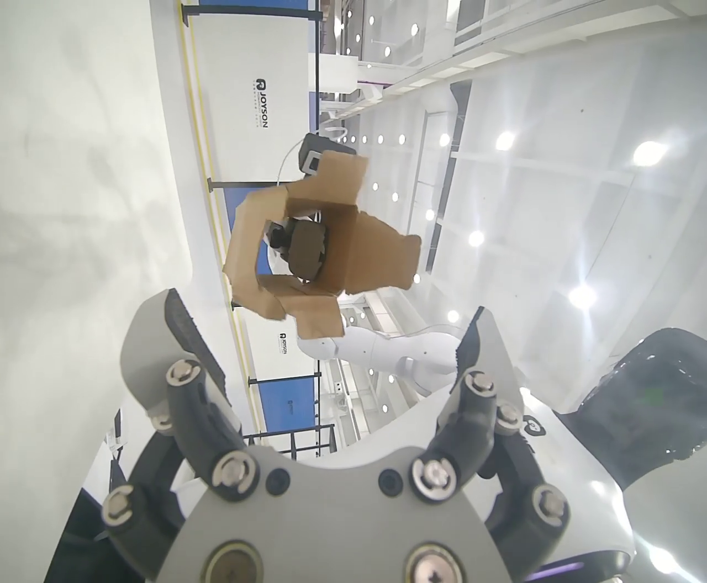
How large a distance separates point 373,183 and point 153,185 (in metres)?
7.642

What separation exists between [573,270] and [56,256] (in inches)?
199.95

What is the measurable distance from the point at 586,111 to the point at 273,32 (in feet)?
13.188

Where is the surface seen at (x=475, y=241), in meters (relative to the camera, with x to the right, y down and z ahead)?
(2.567, -1.027, 4.875)

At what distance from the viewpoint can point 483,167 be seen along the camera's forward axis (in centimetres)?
458.4

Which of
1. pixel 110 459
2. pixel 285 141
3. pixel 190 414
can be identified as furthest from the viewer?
pixel 285 141

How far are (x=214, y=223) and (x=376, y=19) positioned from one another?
6395 millimetres

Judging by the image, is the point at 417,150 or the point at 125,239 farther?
the point at 417,150

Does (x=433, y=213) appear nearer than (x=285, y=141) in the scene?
No

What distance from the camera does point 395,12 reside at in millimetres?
5095

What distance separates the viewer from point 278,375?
418.5 centimetres

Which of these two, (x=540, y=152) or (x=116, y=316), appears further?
(x=540, y=152)

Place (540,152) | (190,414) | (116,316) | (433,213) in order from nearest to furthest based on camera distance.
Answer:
(190,414)
(116,316)
(540,152)
(433,213)

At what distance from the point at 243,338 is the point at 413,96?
614.6 centimetres

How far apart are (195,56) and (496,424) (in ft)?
10.470

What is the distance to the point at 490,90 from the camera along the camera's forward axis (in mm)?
4243

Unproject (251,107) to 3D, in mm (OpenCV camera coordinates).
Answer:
(-797, -1745, 2375)

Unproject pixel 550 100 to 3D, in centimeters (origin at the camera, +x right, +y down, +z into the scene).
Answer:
(307.4, -282.3, 352.6)

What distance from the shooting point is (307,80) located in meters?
2.320

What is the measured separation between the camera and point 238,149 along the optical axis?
2.531 meters

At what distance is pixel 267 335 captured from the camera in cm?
378.8

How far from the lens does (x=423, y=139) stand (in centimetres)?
560.8

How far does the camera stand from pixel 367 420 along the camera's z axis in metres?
5.774
